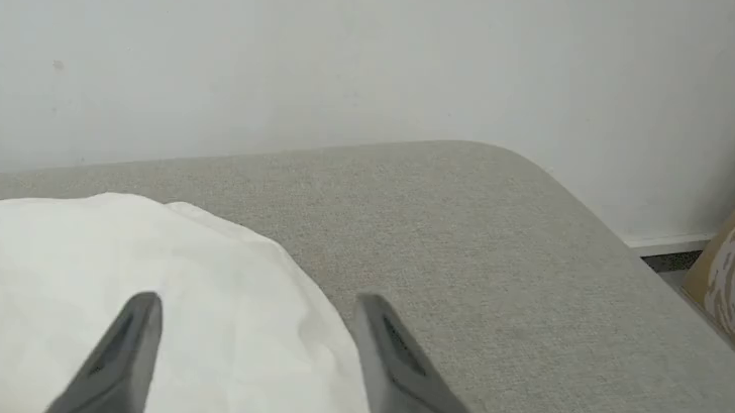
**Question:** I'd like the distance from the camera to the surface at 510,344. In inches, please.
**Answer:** around 11.5 inches

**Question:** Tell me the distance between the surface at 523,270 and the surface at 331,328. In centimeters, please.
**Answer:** around 15.8 centimeters

